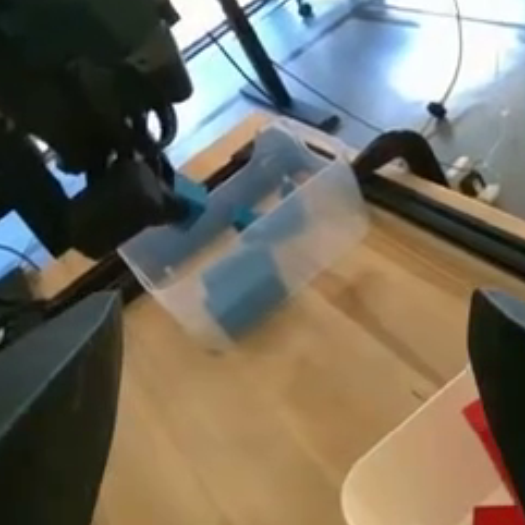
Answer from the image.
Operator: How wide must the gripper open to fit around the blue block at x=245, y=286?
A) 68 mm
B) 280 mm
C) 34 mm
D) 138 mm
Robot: A
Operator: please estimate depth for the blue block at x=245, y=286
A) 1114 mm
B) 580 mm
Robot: B
